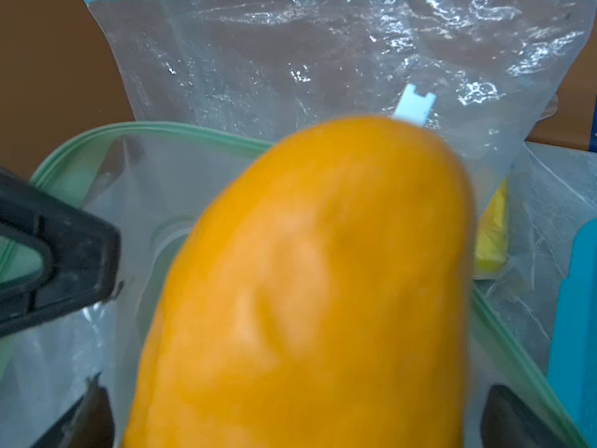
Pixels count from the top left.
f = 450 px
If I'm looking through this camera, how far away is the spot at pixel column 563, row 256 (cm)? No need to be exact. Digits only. 42
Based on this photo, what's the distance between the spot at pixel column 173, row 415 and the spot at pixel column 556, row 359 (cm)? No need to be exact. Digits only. 24
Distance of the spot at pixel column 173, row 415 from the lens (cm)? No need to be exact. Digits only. 8
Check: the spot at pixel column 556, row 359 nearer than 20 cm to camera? no
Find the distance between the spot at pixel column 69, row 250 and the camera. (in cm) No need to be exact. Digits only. 10
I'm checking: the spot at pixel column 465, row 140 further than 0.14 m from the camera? yes
